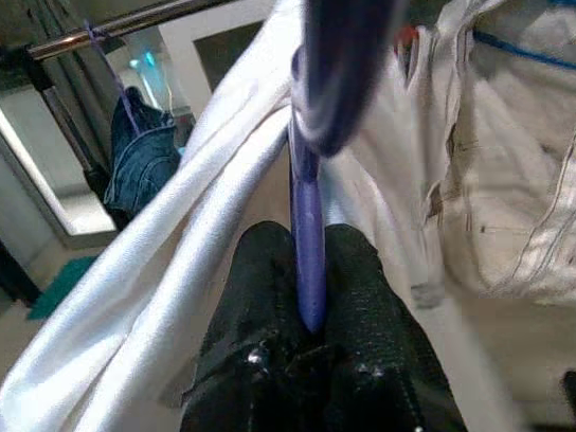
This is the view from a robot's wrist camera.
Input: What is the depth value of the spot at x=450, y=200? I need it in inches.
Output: Maybe 19.8 inches.
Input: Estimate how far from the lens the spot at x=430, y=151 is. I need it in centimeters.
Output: Close to 46.9 centimeters.
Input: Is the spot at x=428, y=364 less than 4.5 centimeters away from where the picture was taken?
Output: no
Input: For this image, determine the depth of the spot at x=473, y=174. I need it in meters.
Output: Around 0.493 meters.
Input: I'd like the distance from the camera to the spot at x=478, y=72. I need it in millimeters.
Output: Somewhere near 438 millimeters.
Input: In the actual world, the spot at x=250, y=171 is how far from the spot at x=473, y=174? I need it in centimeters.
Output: Around 45.6 centimeters, point to point.
